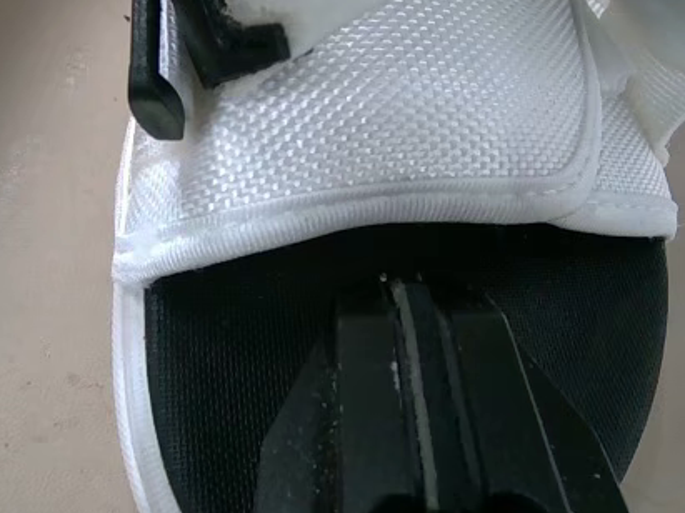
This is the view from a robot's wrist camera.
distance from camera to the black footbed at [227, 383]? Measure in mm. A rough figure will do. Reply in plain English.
It's about 89 millimetres away.
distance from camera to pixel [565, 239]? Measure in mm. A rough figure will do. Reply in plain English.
It's about 111 millimetres away.
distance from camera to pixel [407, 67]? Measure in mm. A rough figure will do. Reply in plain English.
It's about 87 millimetres away.
